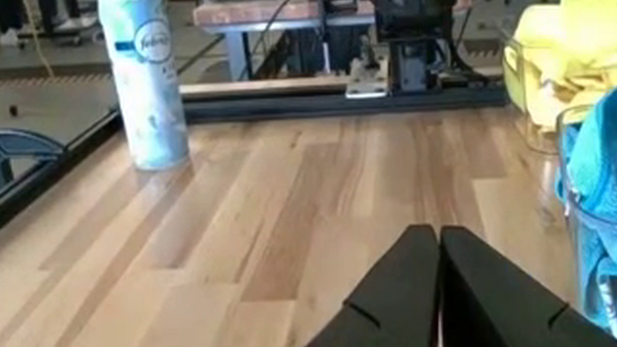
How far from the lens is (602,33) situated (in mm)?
527

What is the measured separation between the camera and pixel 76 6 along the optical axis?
4787mm

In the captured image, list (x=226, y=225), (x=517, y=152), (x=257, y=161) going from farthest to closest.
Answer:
(x=257, y=161) > (x=517, y=152) > (x=226, y=225)

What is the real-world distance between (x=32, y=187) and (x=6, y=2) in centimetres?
452.0

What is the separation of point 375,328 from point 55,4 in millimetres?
5152

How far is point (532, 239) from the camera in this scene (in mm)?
446

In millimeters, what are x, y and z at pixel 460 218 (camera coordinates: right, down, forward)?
(122, 35, 490)

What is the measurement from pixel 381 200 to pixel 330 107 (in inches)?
10.14

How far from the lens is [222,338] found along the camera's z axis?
390mm

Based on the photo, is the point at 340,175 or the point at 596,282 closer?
the point at 596,282

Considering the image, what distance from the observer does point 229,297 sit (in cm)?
43.2

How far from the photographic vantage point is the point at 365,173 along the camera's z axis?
0.594m

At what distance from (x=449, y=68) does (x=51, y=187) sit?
45.9 centimetres

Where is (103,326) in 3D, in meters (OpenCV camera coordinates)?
(-0.127, 0.096, 0.418)

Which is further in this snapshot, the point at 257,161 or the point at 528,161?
the point at 257,161

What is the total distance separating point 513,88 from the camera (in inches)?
25.54

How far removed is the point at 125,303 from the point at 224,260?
0.241 ft

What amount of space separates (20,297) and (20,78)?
14.338 feet

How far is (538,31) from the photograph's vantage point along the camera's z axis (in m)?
0.574

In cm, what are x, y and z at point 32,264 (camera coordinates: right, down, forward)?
(-20.7, 6.9, 50.7)

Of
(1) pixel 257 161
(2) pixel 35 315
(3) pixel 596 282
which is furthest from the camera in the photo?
(1) pixel 257 161

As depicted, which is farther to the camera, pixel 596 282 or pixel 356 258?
pixel 356 258

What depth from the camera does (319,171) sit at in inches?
24.10
